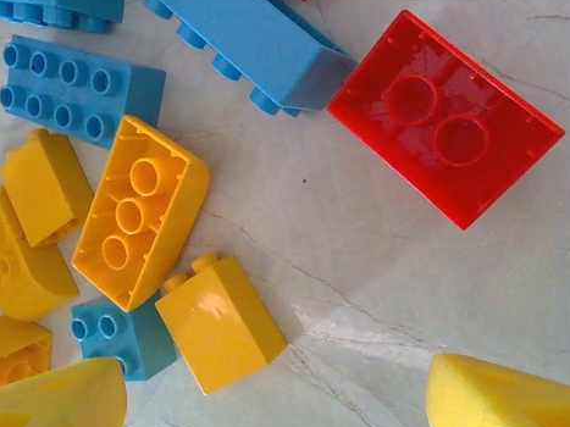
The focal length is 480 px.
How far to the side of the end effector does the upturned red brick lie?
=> right: 4.3 cm
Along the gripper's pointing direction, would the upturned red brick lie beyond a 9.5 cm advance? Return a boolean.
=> false
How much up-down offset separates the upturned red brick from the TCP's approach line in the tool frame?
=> up: 3.8 cm
